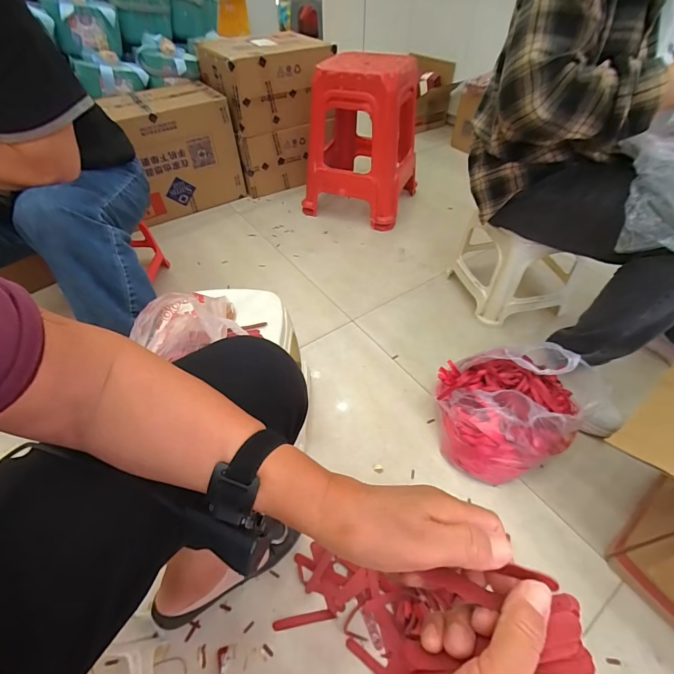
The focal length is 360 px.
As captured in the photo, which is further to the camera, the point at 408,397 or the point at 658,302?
the point at 408,397

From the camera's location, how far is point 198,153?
1354mm

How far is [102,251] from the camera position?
2.227 ft

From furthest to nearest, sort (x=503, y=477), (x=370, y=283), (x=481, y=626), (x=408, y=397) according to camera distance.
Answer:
(x=370, y=283)
(x=408, y=397)
(x=503, y=477)
(x=481, y=626)

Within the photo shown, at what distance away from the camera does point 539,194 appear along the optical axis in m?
0.732

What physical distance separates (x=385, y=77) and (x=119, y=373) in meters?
1.137

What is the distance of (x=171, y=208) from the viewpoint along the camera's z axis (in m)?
1.429

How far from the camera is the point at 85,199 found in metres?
0.646

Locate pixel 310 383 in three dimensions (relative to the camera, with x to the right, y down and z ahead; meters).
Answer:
(-0.068, 0.120, 0.922)

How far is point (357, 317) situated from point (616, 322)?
61.4cm

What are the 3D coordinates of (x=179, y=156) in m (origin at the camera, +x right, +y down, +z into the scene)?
(-0.580, -0.664, 1.320)

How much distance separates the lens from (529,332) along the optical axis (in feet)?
3.455

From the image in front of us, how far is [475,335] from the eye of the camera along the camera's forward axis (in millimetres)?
1000

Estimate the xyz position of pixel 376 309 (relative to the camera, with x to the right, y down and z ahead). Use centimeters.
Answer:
(12.2, -8.3, 110.0)

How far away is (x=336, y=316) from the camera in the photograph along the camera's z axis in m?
1.092

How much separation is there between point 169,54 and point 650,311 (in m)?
1.744

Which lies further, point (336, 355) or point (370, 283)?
point (370, 283)

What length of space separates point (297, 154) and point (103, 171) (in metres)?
0.925

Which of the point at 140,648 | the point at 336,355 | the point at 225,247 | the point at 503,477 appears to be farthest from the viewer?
the point at 225,247

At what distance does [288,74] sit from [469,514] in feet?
4.959

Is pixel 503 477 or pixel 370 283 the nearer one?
pixel 503 477

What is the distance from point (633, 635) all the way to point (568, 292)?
0.758 m

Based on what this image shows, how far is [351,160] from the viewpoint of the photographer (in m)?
1.600
